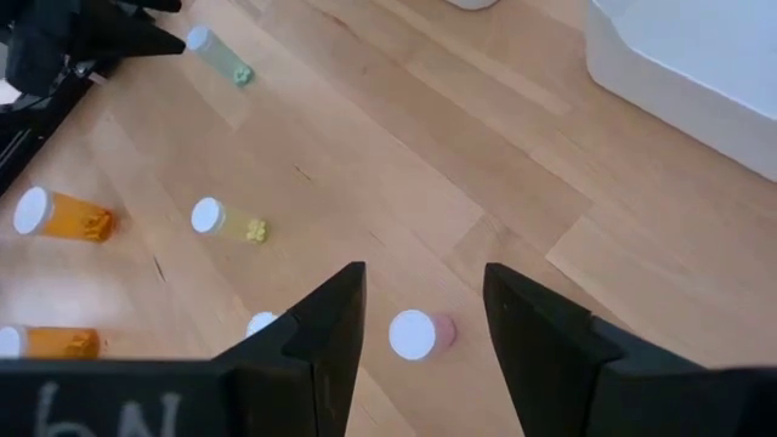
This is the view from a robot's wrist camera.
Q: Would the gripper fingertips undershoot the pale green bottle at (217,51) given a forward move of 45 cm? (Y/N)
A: N
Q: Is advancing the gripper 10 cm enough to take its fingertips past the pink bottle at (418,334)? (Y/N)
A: Y
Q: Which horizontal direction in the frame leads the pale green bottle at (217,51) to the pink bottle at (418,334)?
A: right
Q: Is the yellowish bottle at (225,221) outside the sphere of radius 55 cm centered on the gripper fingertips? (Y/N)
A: N
